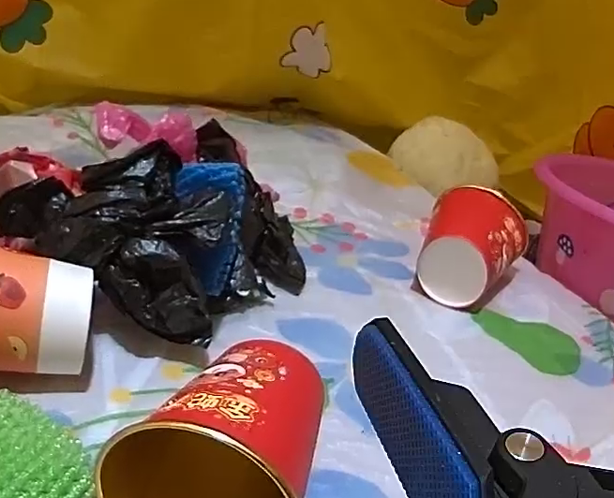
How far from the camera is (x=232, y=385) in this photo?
19.2cm

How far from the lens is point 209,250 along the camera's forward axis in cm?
29.1

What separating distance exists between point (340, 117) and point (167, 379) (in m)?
0.47

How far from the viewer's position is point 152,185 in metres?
0.28

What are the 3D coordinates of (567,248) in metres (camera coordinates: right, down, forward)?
(0.215, 0.005, 0.432)

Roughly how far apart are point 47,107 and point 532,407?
0.53m

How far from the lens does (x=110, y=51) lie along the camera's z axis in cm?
53.2

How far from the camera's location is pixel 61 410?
237 millimetres

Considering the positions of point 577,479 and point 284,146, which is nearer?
point 577,479

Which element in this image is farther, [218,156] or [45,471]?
[218,156]

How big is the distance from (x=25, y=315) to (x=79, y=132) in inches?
13.37

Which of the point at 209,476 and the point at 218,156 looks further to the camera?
the point at 218,156

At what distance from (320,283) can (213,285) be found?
10.8 centimetres

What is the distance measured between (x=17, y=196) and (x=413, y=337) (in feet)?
0.80

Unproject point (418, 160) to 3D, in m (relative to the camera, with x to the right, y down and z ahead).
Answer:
(0.128, -0.095, 0.630)

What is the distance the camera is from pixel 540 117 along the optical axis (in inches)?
29.80

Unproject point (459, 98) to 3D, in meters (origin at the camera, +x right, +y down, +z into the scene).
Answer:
(0.223, -0.201, 0.769)

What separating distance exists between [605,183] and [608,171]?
0.040 ft

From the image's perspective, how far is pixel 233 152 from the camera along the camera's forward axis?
38.3cm

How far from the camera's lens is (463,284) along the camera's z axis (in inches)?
14.70

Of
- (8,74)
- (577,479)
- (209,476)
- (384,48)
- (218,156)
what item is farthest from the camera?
(384,48)

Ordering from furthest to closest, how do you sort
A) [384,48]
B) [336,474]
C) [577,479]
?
[384,48], [336,474], [577,479]

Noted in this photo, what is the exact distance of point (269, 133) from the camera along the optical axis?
0.58 meters
